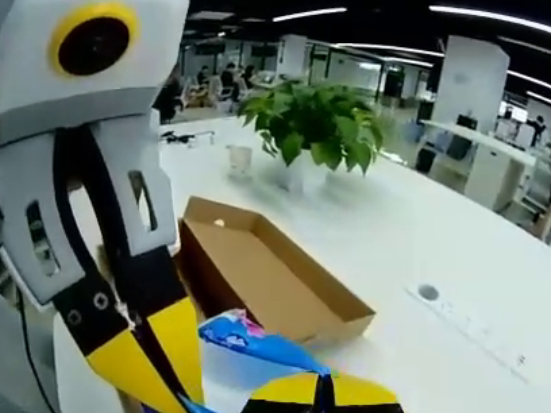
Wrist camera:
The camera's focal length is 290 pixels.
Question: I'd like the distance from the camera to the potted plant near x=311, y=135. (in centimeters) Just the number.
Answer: 64.8

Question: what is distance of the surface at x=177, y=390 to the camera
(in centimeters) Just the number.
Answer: 9.1

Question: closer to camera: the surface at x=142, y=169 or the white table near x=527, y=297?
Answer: surface at x=142, y=169

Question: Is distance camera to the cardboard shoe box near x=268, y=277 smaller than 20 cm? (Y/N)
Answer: N

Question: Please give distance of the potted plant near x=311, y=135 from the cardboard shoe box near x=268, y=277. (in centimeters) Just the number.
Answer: 37.7

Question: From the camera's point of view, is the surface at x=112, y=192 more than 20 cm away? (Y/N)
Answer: N

